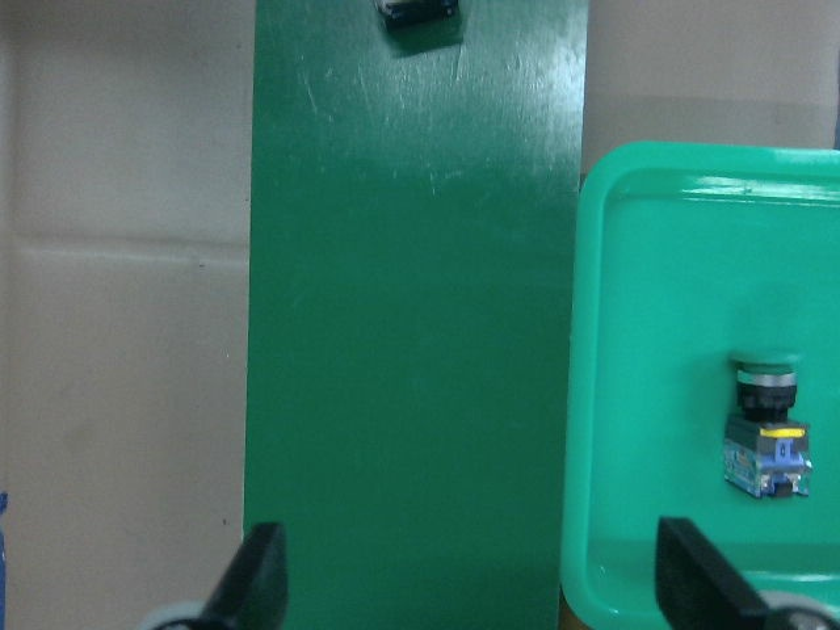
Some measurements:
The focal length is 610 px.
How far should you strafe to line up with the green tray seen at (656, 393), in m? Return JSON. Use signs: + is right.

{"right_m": 0.123}

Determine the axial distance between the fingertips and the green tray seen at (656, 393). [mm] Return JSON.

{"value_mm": 193}

